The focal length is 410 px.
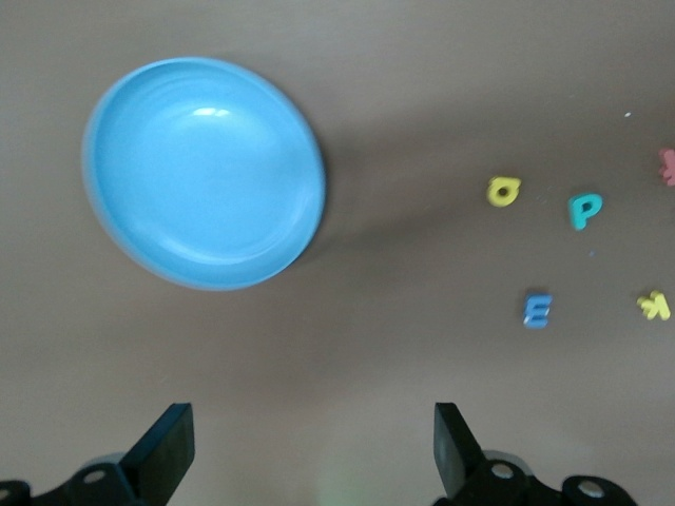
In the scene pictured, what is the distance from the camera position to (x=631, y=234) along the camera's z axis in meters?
0.390

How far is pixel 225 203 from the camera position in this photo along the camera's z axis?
373 mm

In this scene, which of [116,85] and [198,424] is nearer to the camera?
[116,85]

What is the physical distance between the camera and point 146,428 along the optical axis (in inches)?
19.44

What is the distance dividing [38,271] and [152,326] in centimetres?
12.2

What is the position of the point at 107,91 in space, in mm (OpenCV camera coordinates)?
(-196, -140, 339)

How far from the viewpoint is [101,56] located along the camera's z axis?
0.329 meters

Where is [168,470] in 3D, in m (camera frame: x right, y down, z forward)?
(-0.054, 0.067, 0.127)

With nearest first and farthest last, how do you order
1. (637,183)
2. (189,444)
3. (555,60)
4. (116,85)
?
(189,444)
(116,85)
(555,60)
(637,183)

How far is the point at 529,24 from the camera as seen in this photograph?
31.9cm

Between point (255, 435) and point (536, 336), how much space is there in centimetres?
34.7

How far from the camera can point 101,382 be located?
465 mm

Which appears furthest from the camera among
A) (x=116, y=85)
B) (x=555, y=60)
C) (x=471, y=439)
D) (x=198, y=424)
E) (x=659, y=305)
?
(x=198, y=424)

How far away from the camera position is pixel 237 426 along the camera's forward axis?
0.492 metres

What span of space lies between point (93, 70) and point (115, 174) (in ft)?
0.278

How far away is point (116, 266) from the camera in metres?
0.405

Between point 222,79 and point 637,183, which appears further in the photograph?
point 637,183

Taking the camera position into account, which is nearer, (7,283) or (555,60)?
(555,60)

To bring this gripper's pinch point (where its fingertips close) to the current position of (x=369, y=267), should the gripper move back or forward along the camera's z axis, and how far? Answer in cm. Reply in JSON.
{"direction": "forward", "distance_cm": 24.1}

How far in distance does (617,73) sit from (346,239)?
0.875 feet

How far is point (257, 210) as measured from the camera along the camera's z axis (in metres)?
0.375

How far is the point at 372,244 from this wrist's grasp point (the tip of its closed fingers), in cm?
24.6

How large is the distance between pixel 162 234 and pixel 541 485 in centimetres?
36.0

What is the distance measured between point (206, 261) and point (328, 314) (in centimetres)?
13.4

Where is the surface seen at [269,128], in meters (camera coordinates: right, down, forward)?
(-0.060, -0.110, 0.345)

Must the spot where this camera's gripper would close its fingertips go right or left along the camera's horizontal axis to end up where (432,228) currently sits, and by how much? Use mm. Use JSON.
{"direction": "right", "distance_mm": 98}

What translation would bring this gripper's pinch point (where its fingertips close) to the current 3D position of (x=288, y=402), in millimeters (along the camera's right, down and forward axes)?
(-51, 107, 312)
